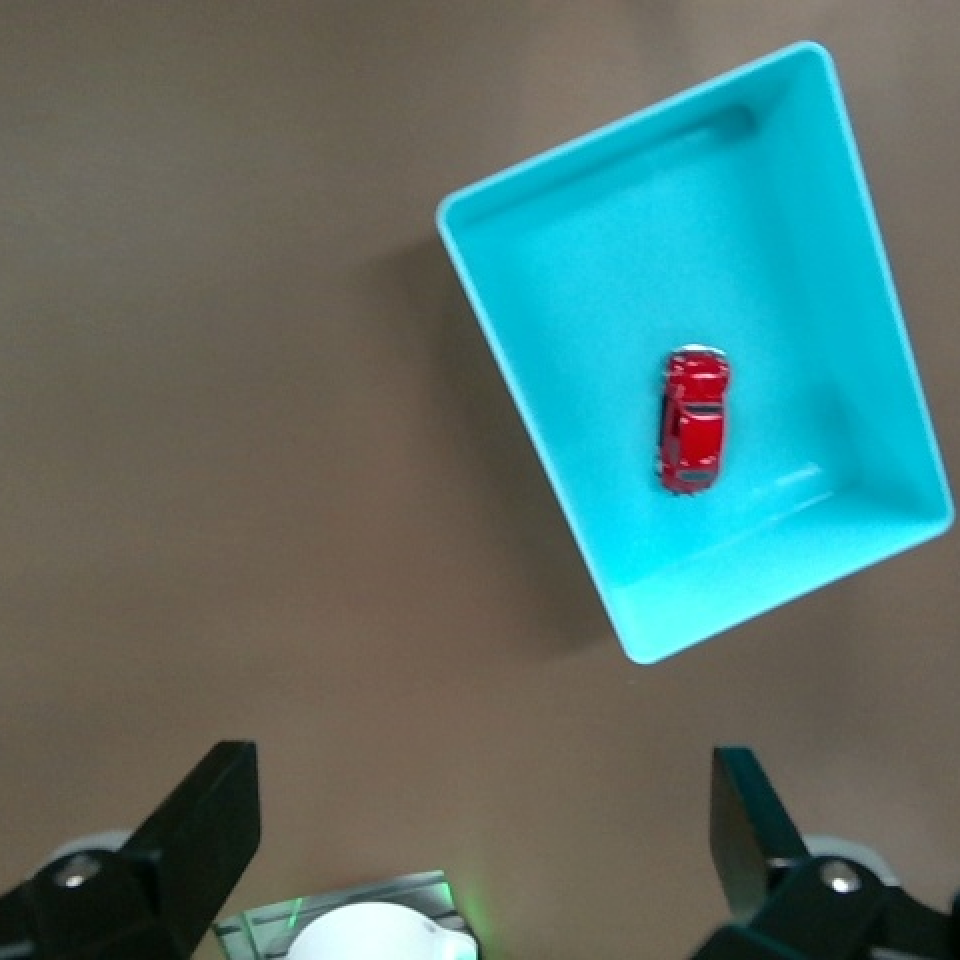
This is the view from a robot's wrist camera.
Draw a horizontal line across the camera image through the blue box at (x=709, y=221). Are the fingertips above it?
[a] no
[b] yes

a

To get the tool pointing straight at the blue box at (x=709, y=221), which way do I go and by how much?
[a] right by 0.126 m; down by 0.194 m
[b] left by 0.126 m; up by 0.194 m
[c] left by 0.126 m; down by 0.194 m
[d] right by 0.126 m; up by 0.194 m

d

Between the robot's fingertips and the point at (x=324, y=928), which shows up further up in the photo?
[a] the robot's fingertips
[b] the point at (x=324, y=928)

a

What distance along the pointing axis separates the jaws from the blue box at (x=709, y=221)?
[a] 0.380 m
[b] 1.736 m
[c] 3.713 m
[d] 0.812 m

a

